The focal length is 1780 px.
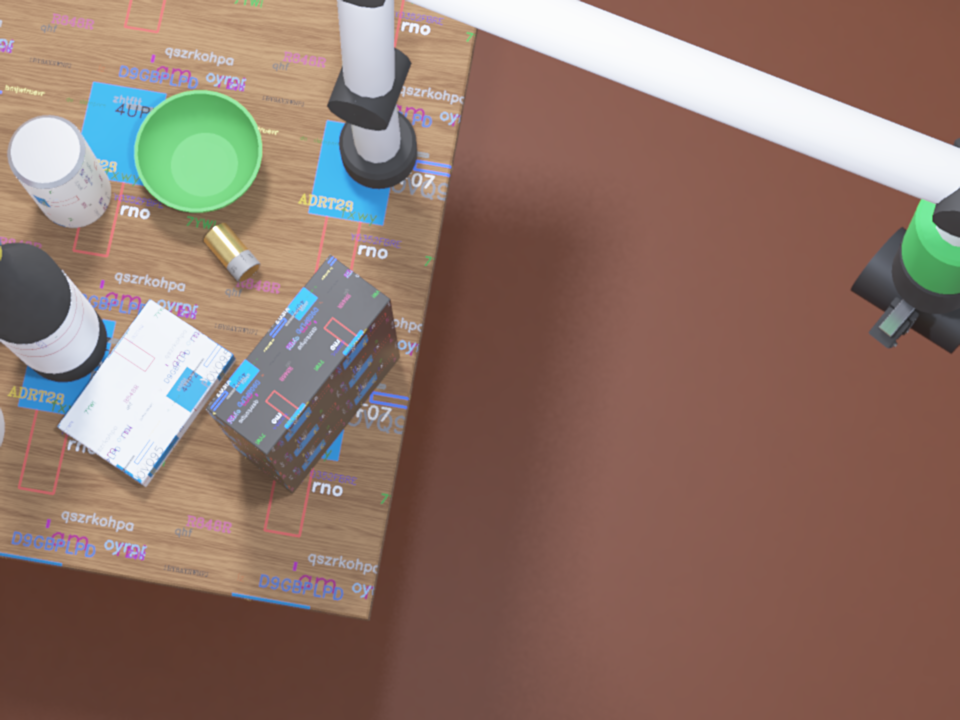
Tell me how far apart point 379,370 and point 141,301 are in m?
0.234

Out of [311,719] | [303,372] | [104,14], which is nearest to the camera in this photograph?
[303,372]

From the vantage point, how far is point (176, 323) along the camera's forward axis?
1583mm

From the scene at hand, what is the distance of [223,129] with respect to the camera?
5.370 feet

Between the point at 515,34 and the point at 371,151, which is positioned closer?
the point at 515,34

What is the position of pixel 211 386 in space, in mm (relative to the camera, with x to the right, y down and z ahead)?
(-237, 23, 1574)

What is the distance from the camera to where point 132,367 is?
5.163 feet

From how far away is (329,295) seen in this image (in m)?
1.396

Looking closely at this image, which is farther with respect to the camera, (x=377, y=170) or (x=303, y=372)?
(x=377, y=170)

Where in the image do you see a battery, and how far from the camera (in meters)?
(232, 252), 1.594 meters

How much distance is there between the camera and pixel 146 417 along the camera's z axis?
156.4cm

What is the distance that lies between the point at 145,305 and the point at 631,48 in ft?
1.881

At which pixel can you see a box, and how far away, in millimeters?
(147,393), 1569 millimeters

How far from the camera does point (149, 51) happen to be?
1.663 m

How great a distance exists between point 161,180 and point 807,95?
0.650 metres

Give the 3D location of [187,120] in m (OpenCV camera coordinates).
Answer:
(-0.268, -0.220, 1.633)

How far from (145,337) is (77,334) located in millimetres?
92

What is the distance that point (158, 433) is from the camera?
1.561 metres

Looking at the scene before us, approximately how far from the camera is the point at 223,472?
1.577 metres
